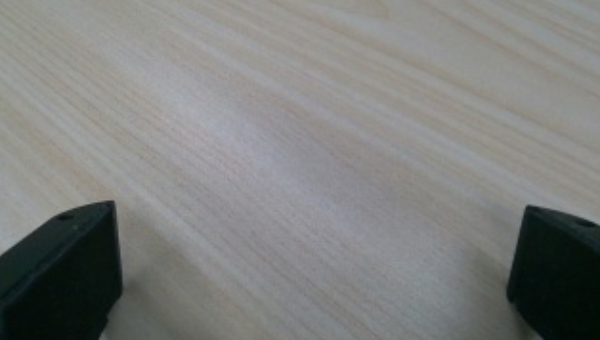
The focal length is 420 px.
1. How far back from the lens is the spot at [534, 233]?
0.082 metres
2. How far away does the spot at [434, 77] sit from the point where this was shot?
0.135 metres
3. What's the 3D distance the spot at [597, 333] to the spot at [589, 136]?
0.077 metres
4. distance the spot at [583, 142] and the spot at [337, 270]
0.082 metres
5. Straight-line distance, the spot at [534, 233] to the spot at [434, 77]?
0.067 metres
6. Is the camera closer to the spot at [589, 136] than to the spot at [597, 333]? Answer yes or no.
No
